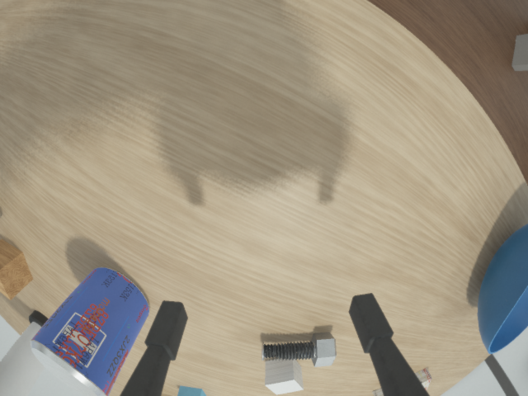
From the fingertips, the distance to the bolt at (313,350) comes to 14.0 centimeters.
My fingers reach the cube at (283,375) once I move 1.9 centimeters to the right, 16.7 centimeters down and 5.0 centimeters forward.
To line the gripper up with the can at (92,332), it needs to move 12.6 centimeters to the left.
